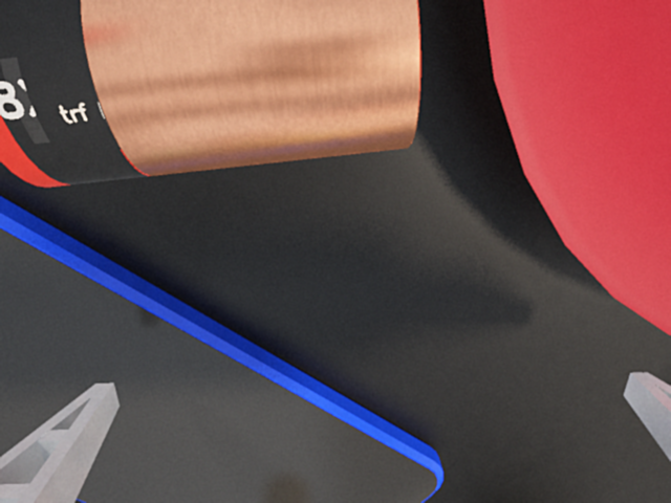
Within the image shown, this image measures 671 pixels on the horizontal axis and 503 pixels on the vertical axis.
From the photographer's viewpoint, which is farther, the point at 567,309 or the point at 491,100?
the point at 567,309

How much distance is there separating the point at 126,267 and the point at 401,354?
7.2cm

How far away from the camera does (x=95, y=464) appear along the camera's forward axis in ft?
0.427

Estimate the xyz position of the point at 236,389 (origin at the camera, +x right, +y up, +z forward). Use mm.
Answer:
(-25, -34, 121)

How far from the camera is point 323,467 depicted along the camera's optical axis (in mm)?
135

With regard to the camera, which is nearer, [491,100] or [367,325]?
[491,100]

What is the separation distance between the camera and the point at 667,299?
97 mm

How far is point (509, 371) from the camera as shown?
133 mm

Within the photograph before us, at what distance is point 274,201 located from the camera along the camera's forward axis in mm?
108

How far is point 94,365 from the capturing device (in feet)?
0.378

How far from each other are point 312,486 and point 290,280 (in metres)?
0.064

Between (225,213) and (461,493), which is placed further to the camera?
(461,493)

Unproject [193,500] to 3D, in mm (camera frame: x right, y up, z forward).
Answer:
(-40, -71, 138)

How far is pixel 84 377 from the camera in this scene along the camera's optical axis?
0.117 metres

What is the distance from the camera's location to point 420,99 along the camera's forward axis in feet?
0.325

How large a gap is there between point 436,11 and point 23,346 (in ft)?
0.375
